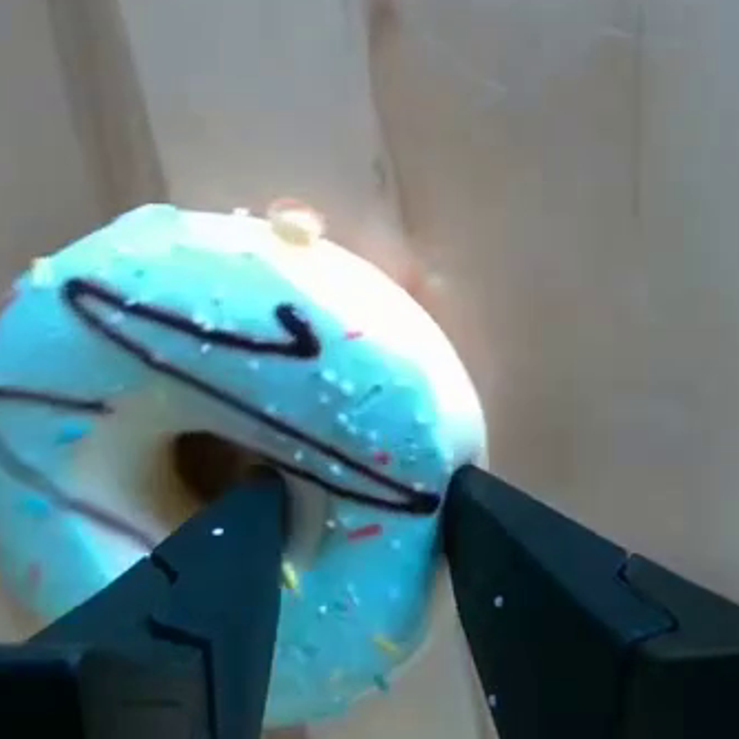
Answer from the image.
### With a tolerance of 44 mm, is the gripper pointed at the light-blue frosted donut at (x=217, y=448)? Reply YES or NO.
YES

